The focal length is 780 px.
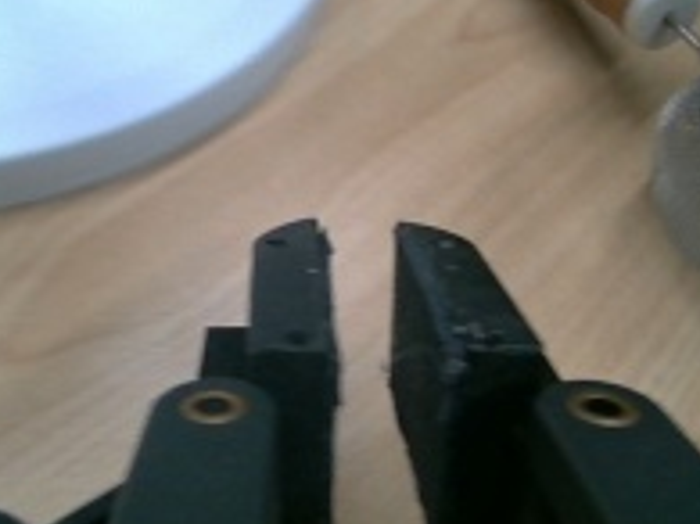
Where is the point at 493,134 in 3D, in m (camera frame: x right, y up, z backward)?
(0.031, 0.028, -0.173)

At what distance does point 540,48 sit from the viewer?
19.4 cm

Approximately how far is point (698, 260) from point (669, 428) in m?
0.109

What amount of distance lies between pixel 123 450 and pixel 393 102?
0.095m

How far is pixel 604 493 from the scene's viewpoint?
0.063 m

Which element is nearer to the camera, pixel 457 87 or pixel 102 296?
pixel 102 296

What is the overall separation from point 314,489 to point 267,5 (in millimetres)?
113

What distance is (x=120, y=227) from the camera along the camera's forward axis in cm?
13.6

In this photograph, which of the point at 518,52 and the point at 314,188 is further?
the point at 518,52

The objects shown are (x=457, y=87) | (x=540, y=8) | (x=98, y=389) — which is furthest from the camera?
(x=540, y=8)

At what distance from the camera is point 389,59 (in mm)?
179

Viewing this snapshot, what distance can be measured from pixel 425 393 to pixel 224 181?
0.077 m

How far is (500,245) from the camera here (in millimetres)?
156

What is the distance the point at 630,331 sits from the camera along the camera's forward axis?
153mm

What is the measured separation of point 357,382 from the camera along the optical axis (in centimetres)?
13.1

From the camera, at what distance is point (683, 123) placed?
0.162m

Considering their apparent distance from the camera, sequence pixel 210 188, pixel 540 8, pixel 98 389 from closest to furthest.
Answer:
pixel 98 389
pixel 210 188
pixel 540 8

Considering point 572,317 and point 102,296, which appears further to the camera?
point 572,317

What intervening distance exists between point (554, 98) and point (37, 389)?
0.429 ft

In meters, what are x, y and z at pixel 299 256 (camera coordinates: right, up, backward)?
(-0.006, 0.001, -0.093)

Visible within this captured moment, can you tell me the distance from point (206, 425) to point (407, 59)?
0.129 m

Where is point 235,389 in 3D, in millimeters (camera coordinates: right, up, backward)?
(-11, -12, -74)

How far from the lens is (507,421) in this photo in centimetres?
7.9
